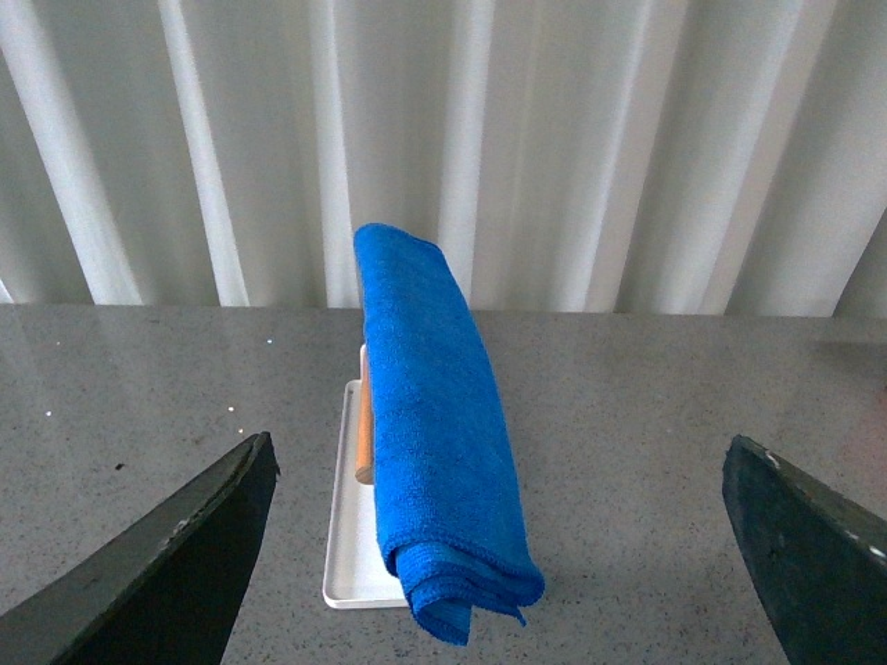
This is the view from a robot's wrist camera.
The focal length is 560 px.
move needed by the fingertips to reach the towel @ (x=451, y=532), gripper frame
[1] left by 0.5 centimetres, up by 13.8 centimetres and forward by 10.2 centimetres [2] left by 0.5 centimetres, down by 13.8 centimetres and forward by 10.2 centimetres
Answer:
[2] left by 0.5 centimetres, down by 13.8 centimetres and forward by 10.2 centimetres
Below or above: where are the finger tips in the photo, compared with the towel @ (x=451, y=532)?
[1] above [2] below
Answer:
[1] above
